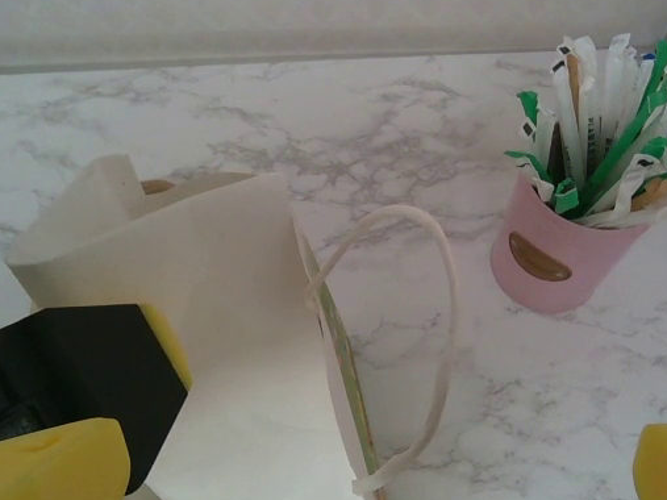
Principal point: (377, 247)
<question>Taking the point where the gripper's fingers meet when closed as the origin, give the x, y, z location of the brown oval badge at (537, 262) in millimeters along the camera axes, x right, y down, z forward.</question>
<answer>(127, -24, 321)</answer>
